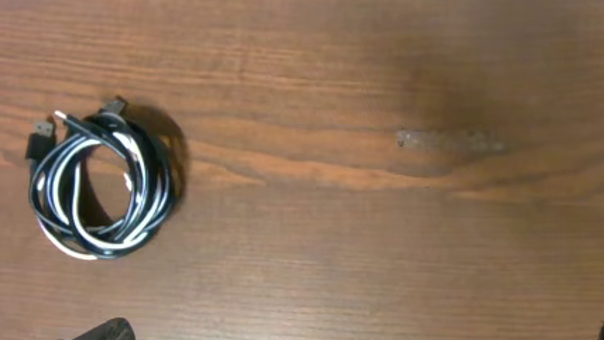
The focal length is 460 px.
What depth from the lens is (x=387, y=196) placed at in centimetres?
34.1

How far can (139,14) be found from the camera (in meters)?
0.404

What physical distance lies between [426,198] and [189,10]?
0.248 metres

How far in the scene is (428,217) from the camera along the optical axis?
1.095 ft

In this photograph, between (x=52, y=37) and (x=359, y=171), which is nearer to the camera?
(x=359, y=171)

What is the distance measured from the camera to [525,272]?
31.5 cm

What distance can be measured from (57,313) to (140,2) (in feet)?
0.838

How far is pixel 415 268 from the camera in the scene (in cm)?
32.6

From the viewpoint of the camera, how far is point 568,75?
13.60 inches

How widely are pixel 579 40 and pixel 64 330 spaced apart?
0.455 metres

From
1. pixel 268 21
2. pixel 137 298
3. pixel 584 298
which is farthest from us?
pixel 268 21

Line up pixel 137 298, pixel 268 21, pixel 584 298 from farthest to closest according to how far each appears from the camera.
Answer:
1. pixel 268 21
2. pixel 137 298
3. pixel 584 298

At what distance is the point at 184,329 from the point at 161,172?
11.5cm

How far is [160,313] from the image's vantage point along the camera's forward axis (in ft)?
1.125

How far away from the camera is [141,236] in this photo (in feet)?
1.132

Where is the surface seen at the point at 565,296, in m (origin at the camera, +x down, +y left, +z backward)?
(0.092, -0.191, -0.307)

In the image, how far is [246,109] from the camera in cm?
37.2

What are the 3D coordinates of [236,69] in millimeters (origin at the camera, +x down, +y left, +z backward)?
(-80, 51, -381)

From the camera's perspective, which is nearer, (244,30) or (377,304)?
(377,304)

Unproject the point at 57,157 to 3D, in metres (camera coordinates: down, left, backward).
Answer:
(-0.009, 0.177, -0.358)

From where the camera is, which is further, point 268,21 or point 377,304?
point 268,21

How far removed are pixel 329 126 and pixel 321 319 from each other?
0.480 feet

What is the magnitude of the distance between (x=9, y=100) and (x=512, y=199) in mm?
405
